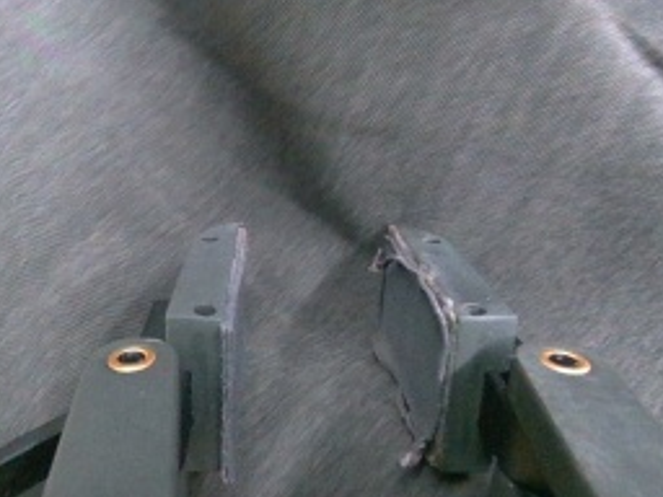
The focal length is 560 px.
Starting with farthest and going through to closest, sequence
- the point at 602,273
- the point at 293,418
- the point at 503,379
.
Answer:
the point at 602,273 > the point at 293,418 > the point at 503,379

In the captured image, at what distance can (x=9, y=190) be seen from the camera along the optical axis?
5.18 inches

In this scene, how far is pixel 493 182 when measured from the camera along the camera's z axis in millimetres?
150

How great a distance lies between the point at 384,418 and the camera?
0.104m

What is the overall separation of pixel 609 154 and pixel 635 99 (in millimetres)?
18

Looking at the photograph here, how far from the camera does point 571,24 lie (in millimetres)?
161

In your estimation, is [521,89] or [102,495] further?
[521,89]

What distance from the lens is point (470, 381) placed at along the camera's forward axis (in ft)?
0.275

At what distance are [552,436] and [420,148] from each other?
9.5 centimetres

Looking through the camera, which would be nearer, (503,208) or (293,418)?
(293,418)

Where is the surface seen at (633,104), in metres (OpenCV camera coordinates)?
(0.077, -0.037, 0.154)

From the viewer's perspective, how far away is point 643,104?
0.505 feet

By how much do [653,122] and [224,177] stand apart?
0.111 meters

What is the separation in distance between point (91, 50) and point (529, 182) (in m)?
0.130

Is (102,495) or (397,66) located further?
(397,66)

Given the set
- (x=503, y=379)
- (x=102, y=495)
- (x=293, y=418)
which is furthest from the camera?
(x=293, y=418)

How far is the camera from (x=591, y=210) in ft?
0.488

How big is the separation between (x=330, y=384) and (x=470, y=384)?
3.5 centimetres

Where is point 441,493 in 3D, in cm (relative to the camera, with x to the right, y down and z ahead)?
(1.8, 4.0, 9.5)

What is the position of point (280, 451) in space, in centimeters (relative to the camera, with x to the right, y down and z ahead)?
(-0.9, 3.6, 10.0)

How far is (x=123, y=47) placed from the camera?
163 millimetres

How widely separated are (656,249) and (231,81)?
0.120 metres

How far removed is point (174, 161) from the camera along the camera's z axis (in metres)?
0.149
